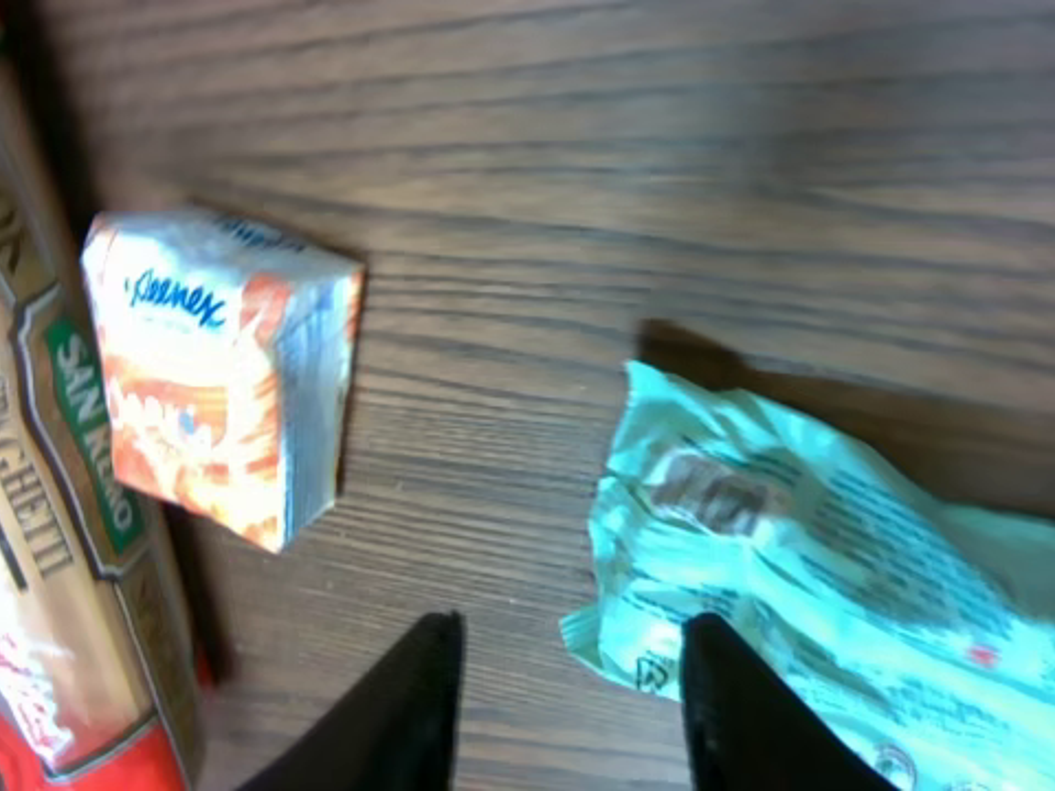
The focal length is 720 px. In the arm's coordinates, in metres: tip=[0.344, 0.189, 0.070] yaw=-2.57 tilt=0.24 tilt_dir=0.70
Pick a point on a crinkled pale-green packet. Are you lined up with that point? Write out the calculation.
Crinkled pale-green packet: at (1016, 651)
Going straight down, the gripper lands at: (652, 412)
Offset right in the picture: about 0.073 m
Offset up in the picture: about -0.025 m
Picture right, in the arm's axes = (cos(yaw), sin(yaw)) = (cos(-2.57), sin(-2.57)) = (-0.841, -0.541)
Picture up, in the arm's axes = (-sin(yaw), cos(yaw)) = (0.541, -0.841)
Move = offset right * picture right + offset up * picture up = 0.073 * (-0.841, -0.541) + (-0.025) * (0.541, -0.841) = (-0.075, -0.018) m
Target = tip + move = (0.344, 0.189) + (-0.075, -0.018) = (0.269, 0.171) m
Length of the move = sqrt((-0.075)^2 + (-0.018)^2) = 0.077 m
Lined up (within 0.02 m)? 0.077 >= 0.02, so no
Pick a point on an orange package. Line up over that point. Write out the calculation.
Orange package: at (225, 304)
Going straight down, the gripper lands at: (652, 412)
Offset right in the picture: about -0.085 m
Offset up in the picture: about 0.025 m
Picture right, in the arm's axes = (cos(yaw), sin(yaw)) = (cos(-2.57), sin(-2.57)) = (-0.841, -0.541)
Picture up, in the arm's axes = (-sin(yaw), cos(yaw)) = (0.541, -0.841)
Move = offset right * picture right + offset up * picture up = -0.085 * (-0.841, -0.541) + 0.025 * (0.541, -0.841) = (0.085, 0.025) m
Target = tip + move = (0.344, 0.189) + (0.085, 0.025) = (0.429, 0.214) m
Length of the move = sqrt(0.085^2 + 0.025^2) = 0.089 m
Lined up before moving (within 0.02 m)? 0.089 >= 0.02, so no
